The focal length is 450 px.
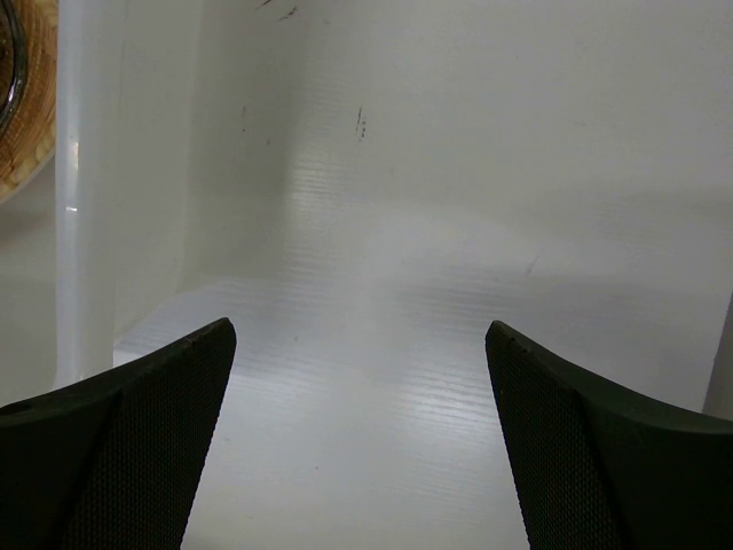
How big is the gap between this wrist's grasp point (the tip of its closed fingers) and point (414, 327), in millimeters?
136

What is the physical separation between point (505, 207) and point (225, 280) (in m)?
0.179

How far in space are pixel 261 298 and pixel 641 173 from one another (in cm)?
23.9

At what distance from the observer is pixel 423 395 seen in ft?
0.945

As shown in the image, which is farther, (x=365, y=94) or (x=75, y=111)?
(x=365, y=94)

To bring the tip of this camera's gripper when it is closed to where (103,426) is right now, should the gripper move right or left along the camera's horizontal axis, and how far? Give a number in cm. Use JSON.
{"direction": "left", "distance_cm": 4.2}

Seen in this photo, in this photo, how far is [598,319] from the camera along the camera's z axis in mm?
271

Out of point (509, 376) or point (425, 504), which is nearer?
point (509, 376)

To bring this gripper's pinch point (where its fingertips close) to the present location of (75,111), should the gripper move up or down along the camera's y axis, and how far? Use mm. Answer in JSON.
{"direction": "up", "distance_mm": 73}

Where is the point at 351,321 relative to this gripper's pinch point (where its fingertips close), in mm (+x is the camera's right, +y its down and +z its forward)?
(-10, 12, 135)

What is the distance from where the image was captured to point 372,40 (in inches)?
10.11

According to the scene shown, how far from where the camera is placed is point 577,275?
0.268 meters

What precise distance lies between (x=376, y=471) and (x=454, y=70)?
0.840ft

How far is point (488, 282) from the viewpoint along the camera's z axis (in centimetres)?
27.3

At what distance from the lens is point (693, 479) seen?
53mm

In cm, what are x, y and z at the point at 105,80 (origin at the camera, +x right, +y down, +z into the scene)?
(-9.3, -6.5, 15.2)

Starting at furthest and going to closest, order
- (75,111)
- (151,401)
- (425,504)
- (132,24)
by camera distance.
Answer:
(425,504) > (132,24) > (75,111) > (151,401)

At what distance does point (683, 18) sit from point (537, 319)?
183 millimetres

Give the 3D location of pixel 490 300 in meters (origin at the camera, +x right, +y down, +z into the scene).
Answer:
(0.070, 0.018, 0.275)

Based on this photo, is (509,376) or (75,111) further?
(75,111)

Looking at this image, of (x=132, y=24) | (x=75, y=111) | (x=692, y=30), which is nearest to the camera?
(x=75, y=111)

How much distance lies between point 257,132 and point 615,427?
0.254 metres

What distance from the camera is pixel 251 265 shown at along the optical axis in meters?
0.283

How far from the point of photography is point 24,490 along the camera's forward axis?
0.061 meters

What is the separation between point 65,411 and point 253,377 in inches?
9.01

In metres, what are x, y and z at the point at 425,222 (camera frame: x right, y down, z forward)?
(0.029, -0.029, 0.271)

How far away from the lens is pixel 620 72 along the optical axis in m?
0.249
